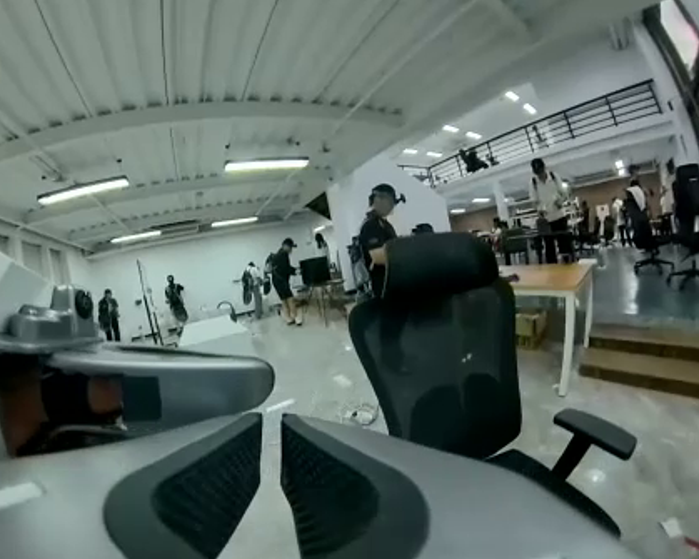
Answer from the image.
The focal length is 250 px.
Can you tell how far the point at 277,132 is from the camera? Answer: 2.89 meters.
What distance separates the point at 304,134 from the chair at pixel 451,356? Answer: 3.37 meters.
